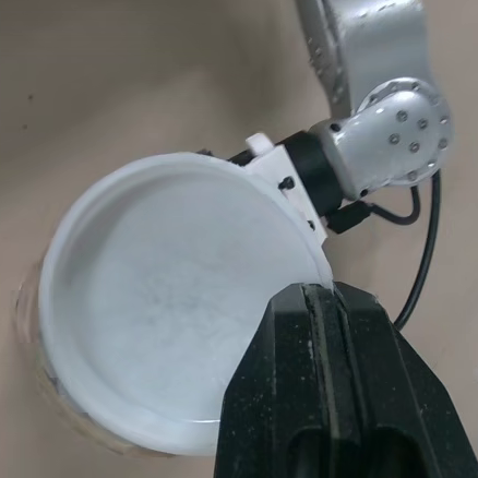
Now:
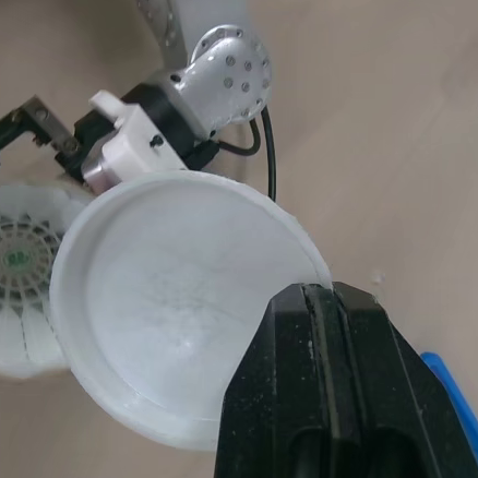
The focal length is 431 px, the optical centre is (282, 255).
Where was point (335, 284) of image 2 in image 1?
on the gripper
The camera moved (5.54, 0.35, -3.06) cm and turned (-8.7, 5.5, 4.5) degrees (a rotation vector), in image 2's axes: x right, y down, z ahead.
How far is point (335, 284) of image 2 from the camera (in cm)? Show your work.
Match in image 1: it moves with the camera, so can't triangulate
Depth by eye ≈ 8.8 cm
